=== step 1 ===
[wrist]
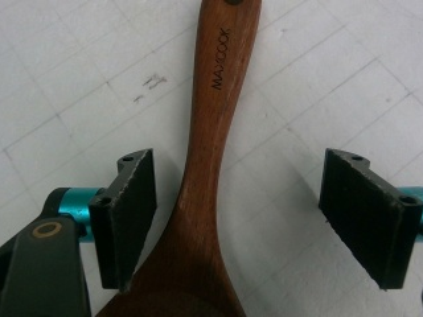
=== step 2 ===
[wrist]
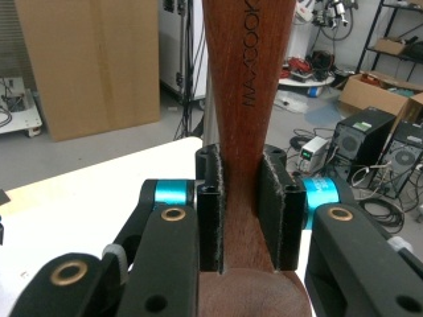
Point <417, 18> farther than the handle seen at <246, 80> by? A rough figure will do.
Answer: Point <417, 18> sits deeper in the scene than the handle seen at <246, 80>, by 240 cm.
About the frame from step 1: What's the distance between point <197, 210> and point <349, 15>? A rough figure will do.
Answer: The Euclidean distance from point <197, 210> to point <349, 15> measures 11 cm.
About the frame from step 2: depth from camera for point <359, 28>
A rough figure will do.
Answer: Point <359, 28> sits 279 cm from the camera.
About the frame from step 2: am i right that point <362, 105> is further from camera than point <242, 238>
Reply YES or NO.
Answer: YES
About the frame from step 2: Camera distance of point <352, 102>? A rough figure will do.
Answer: The distance from the camera to point <352, 102> comes out to 238 cm.
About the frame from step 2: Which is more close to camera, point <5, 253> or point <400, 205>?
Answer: Checking point <5, 253> against point <400, 205>, the one with less depth is point <5, 253>.
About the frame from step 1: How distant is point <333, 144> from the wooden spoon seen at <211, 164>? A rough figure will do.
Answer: Straight-line distance, the wooden spoon seen at <211, 164> to point <333, 144>: 5 cm.
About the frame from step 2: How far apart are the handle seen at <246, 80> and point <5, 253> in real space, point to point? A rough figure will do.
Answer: The distance from the handle seen at <246, 80> to point <5, 253> is 49 cm.
